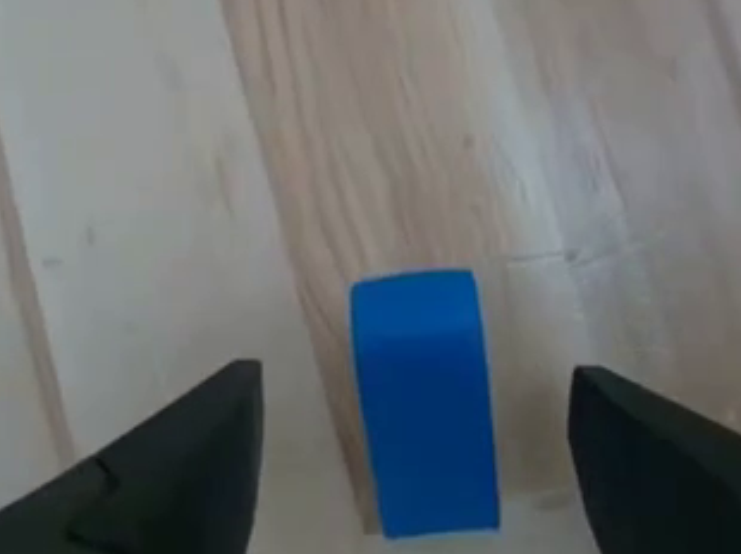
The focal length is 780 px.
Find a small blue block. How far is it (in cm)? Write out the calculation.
Pixel: (421, 402)
Edges: (410, 272), (439, 533)
Apparent size = sqrt((439 - 410)^2 + (533 - 272)^2) = 263 px
True size ≈ 3.7 cm
Distance from the camera = focal length * true size / apparent size = 780 * 3.7 / 263 = 11.0 cm
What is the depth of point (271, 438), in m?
0.127
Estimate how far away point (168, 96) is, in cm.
13.3
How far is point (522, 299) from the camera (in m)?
0.124
